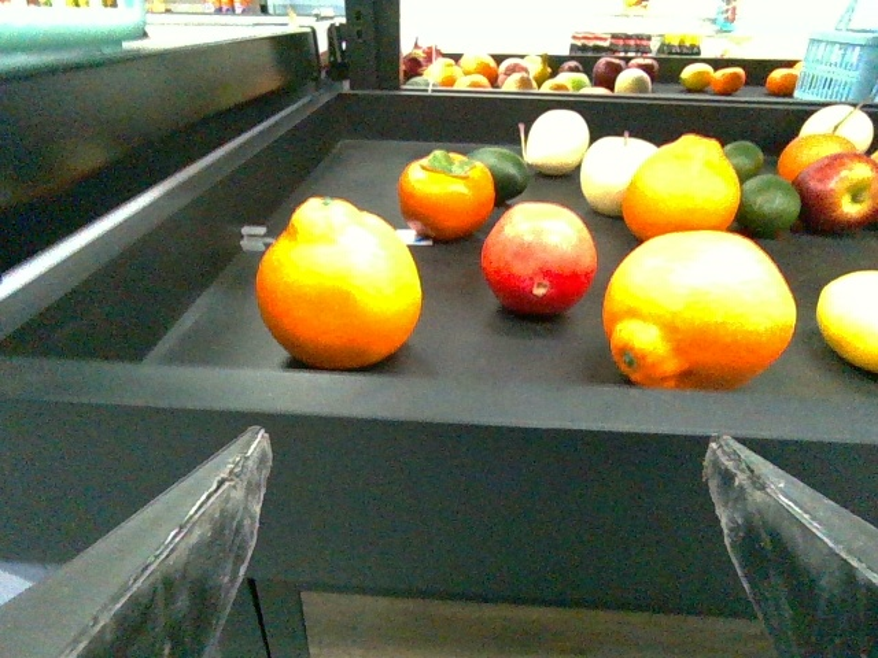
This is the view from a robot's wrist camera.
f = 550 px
Should the camera swing left or right to carry the lemon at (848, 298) away from the centre of the view?
[1] left
[2] right
1
If the orange at (700, 305) rolls and bumps the red apple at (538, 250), does the red apple get pushed right or left as the camera sees it?
[1] left
[2] right
1
Would the lemon survive a crop that discards everything to the right of the gripper?
[1] no
[2] yes
1
Which way do you tap the orange at (700, 305), left or right in this view, to open the gap between it and the red apple?
[1] left
[2] right
2
